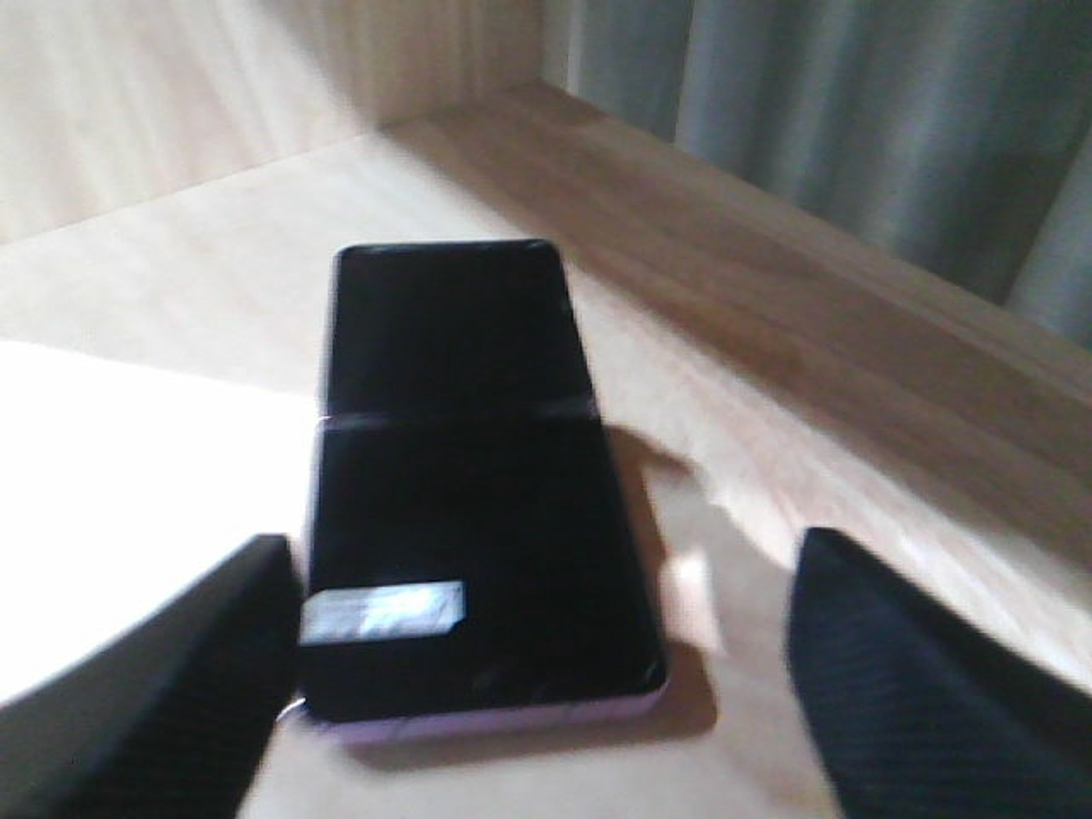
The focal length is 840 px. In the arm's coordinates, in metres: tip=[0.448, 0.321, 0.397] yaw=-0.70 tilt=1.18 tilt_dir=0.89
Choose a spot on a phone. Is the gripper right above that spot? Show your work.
Phone: pixel (458, 461)
Where the gripper would land: (550, 787)
Gap right in the image: about -0.025 m
Gap up in the image: about 0.082 m
Image right, in the arm's axes = (cos(yaw), sin(yaw)) = (cos(-0.70), sin(-0.70)) = (0.765, -0.644)
Image up, in the arm's axes = (-sin(yaw), cos(yaw)) = (0.644, 0.765)
Move = gap right * image right + gap up * image up = -0.025 * (0.765, -0.644) + 0.082 * (0.644, 0.765) = (0.034, 0.079) m
Target = tip + move = (0.448, 0.321) + (0.034, 0.079) = (0.482, 0.400) m
Length of the move = sqrt(0.034^2 + 0.079^2) = 0.086 m
Lined up (within 0.02 m)? 0.086 >= 0.02, so no
